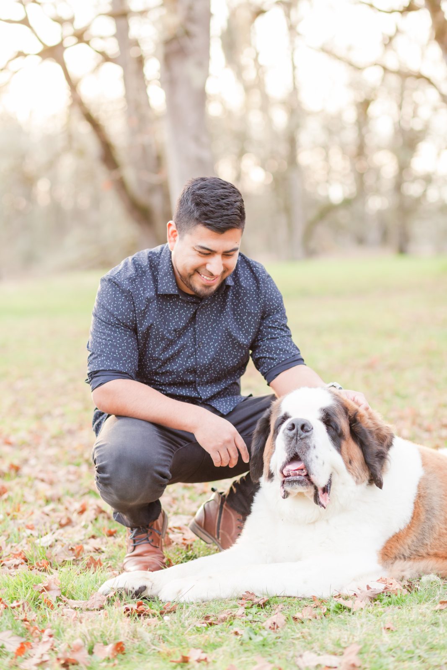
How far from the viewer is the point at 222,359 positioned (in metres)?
3.81

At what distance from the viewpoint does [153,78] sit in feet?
44.5

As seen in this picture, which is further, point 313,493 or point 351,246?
point 351,246

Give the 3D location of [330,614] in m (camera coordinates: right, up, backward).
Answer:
(0.45, -1.17, -2.70)

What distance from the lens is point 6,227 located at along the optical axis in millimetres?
33000

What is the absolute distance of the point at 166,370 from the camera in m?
3.73

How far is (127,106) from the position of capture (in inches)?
616

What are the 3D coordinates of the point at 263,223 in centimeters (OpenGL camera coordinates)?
(297, 829, -4809)

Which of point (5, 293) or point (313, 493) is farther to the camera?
point (5, 293)

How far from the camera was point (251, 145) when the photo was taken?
30531 mm

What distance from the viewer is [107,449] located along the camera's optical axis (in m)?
3.34

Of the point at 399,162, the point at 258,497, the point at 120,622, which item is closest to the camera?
the point at 120,622

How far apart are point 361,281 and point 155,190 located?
7.48 metres

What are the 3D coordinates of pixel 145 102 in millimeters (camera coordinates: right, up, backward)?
(-1813, 5405, -15016)

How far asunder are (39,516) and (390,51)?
42.3 ft

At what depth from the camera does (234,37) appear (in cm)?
1123

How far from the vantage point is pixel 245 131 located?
23938mm

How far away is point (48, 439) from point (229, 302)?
128 inches

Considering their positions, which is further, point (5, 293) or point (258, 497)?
point (5, 293)

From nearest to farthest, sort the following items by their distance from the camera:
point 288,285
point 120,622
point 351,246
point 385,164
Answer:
point 120,622, point 288,285, point 385,164, point 351,246

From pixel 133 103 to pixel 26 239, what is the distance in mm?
24419

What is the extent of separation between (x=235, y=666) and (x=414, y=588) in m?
1.05

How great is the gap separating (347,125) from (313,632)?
31664 mm
